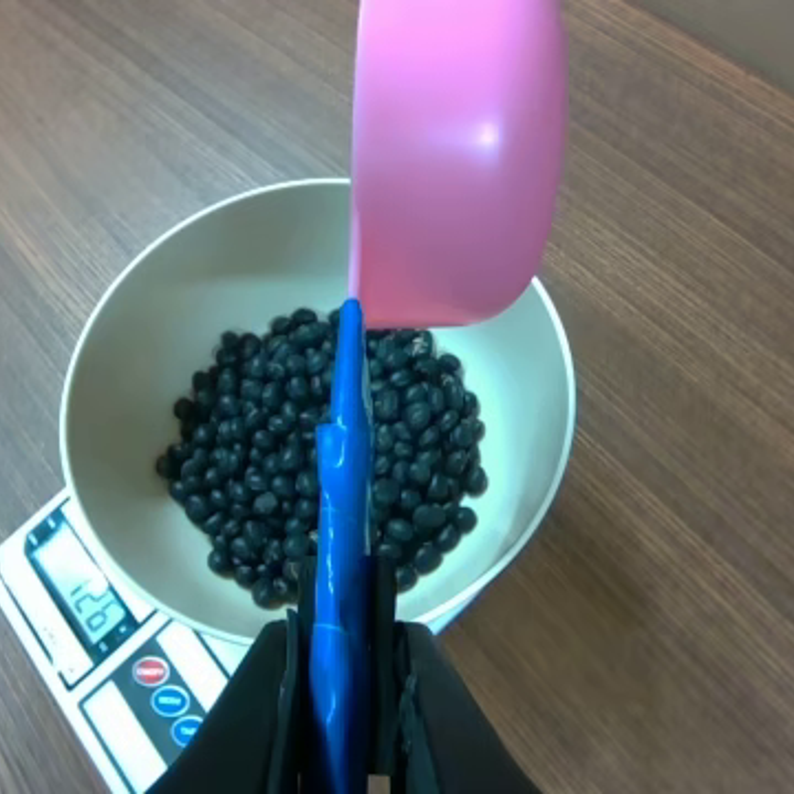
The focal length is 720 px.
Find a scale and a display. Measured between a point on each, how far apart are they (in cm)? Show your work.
Scale: pixel (133, 671), depth: about 28.2 cm
Display: pixel (84, 592), depth: about 30.0 cm
Difference across the image: about 3.7 cm
Depth difference = 30.0 - 28.2 = 1.8 cm
Total distance = sqrt(difference across the image^2 + depth difference^2) = sqrt(3.7^2 + 1.8^2) = 4.1 cm
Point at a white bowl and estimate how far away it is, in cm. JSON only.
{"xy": [248, 263], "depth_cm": 29.0}
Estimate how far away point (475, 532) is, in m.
0.262
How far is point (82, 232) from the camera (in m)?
0.405
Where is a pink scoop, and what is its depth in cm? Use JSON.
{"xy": [462, 58], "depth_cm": 12.0}
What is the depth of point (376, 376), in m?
0.290
